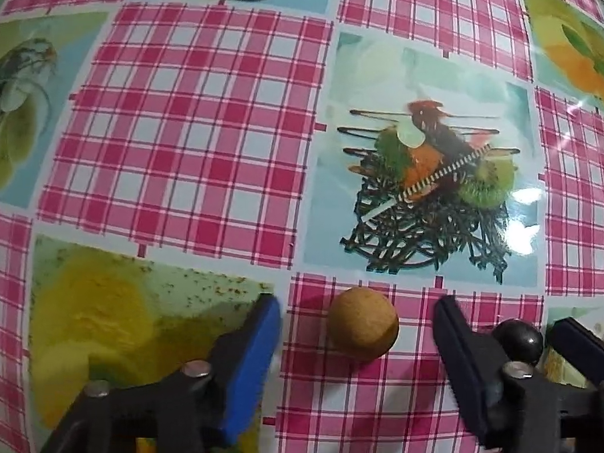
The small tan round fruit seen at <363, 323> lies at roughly 4.5 in from the camera.
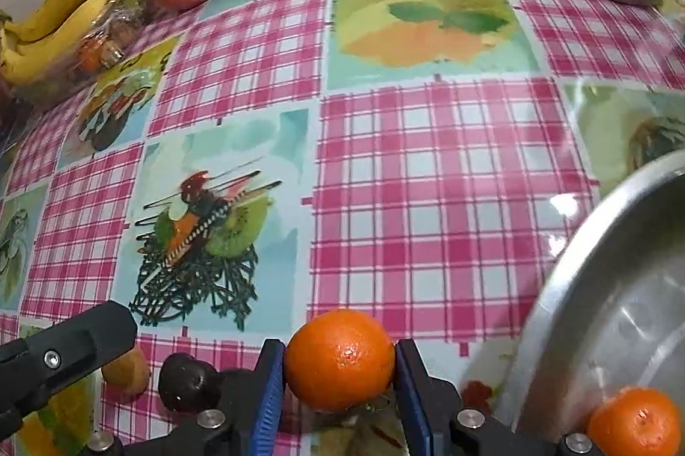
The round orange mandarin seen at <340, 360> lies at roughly 4.2 in from the camera.
